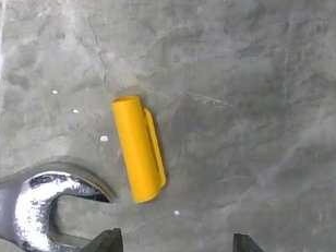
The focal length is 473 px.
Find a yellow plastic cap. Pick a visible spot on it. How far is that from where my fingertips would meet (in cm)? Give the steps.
Where the fingertips would meet: at (176, 241), depth ≈ 14.9 cm
Yellow plastic cap: at (140, 147), depth ≈ 18.5 cm
Ahead = object depth − fingertip depth = 18.5 − 14.9 = 3.6 cm
Right of the fingertips ≈ -1.6 cm
Down from the fingertips ≈ -3.2 cm
Total distance = √(ahead² + right² + down²) = √(3.6² + (-1.6)² + (-3.2)²) = 5.1 cm
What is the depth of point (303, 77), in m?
0.187
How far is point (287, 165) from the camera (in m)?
0.200
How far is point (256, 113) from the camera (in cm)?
19.1
